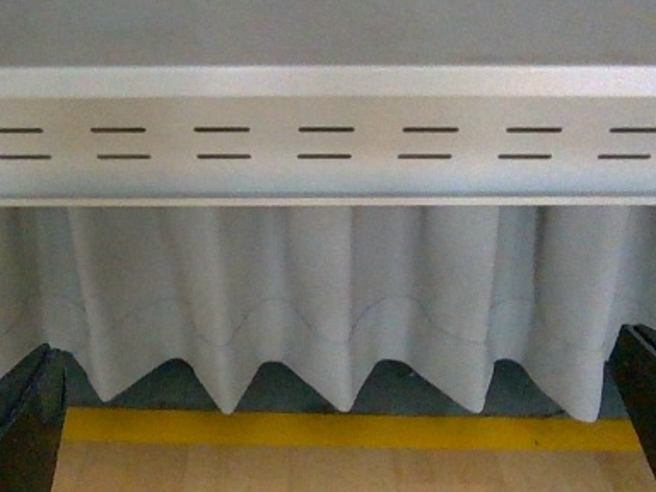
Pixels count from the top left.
What's the depth to the spot at pixel (228, 311)? A rough figure will do. Answer in a sentence.

The spot at pixel (228, 311) appears at a camera distance of 738 millimeters.

distance from the spot at pixel (147, 451) to the spot at pixel (320, 388)? A rough figure will do. Answer in a sentence.

The direct distance between the spot at pixel (147, 451) and the spot at pixel (320, 388) works out to 234 millimeters.

Could you estimate how far the spot at pixel (397, 229) is from the camera? A rough figure will do. Answer in a sentence.

The spot at pixel (397, 229) sits 821 millimeters from the camera.

Need depth of the spot at pixel (248, 263) from the camera. A rough figure will do. Answer in a sentence.

Relative to the camera, the spot at pixel (248, 263) sits at a depth of 783 millimeters.

What's the distance from my viewpoint to the spot at pixel (320, 388)? A rough figure will do. Answer in a sentence.

The image puts the spot at pixel (320, 388) at a depth of 715 millimeters.

Is the spot at pixel (147, 451) at less than 2000 millimeters from the camera? Yes or no?

yes

How far back from the lens is the spot at pixel (585, 222)? A rough figure will do. Answer in a sentence.

Along the camera's viewing axis, the spot at pixel (585, 222) is 779 millimeters out.

Depth reading at the spot at pixel (286, 296)? A rough figure will do. Answer in a sentence.

The depth at the spot at pixel (286, 296) is 757 millimeters.

